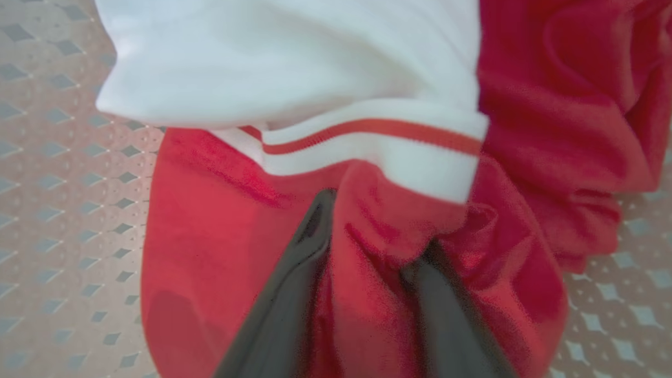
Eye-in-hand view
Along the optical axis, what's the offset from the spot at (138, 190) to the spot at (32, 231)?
-3.5 centimeters
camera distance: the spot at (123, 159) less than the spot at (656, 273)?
No
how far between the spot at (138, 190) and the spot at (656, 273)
20.3 centimeters
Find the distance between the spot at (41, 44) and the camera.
9.8 centimeters
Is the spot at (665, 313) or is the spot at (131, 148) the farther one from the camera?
The spot at (131, 148)
